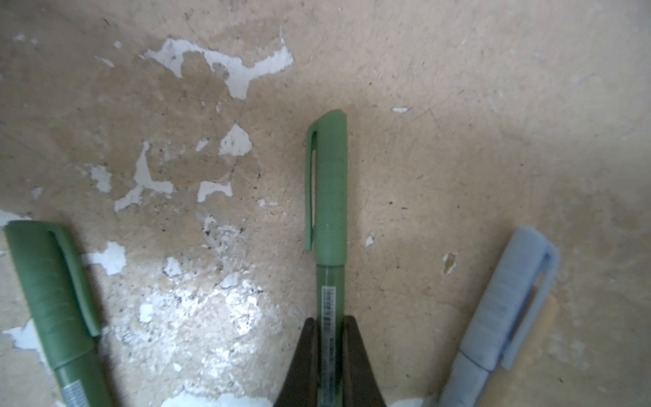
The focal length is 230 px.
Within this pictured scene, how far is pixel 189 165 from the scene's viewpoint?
10.6 cm

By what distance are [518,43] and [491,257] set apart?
0.098 m

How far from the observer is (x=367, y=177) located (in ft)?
0.350

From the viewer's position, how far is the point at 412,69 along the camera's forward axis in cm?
10.9

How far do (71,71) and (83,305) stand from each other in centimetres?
9.9

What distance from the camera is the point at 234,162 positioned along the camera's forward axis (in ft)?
0.347

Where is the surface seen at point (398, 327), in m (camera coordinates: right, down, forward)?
(0.034, 0.053, 0.104)

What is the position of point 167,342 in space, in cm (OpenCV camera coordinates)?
(-7.0, 5.8, 10.2)

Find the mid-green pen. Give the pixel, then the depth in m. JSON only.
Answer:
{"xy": [331, 292], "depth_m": 0.088}

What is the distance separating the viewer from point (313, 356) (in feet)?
0.241

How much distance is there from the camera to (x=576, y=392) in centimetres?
10.4

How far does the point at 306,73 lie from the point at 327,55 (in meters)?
0.013

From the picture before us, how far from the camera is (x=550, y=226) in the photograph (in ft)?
0.351

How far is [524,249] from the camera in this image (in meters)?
0.095

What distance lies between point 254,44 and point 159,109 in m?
0.053
